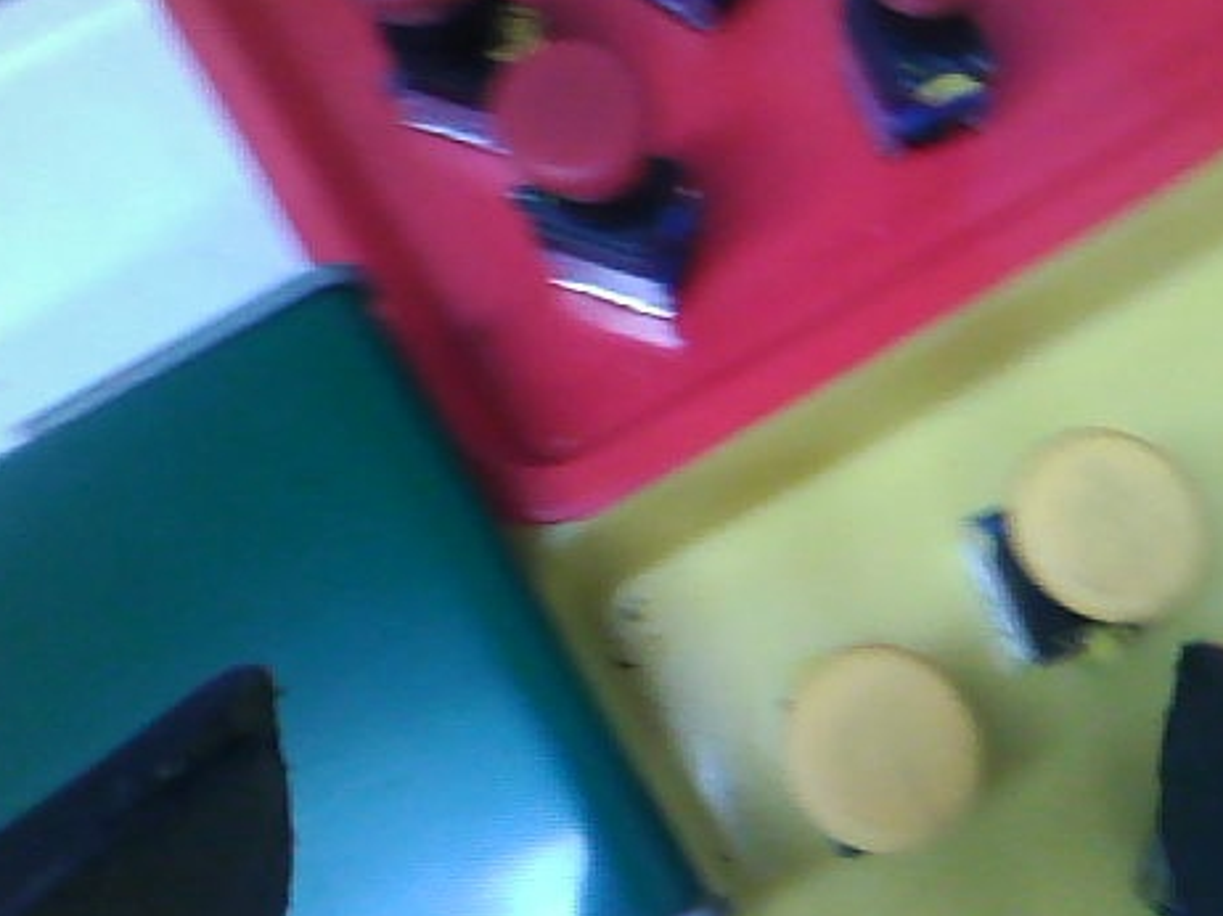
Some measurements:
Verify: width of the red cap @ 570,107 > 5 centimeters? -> no
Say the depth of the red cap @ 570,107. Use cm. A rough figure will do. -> about 29 centimeters
